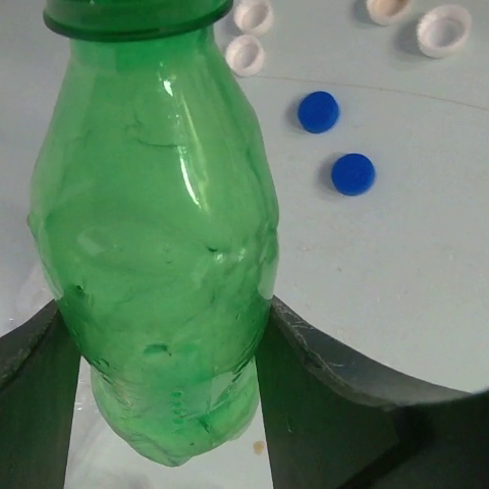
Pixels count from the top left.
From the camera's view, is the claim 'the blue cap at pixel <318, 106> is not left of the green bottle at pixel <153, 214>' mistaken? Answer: no
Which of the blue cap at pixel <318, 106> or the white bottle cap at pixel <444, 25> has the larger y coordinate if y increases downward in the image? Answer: the blue cap
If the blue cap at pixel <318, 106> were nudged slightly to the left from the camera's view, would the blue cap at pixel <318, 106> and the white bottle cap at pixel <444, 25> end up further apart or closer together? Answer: further apart
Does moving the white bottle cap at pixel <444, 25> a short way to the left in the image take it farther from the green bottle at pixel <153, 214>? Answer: no
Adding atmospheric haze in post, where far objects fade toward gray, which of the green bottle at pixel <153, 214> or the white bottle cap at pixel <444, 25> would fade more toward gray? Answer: the white bottle cap
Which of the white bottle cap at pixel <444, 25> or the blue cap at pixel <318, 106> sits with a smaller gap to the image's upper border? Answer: the white bottle cap
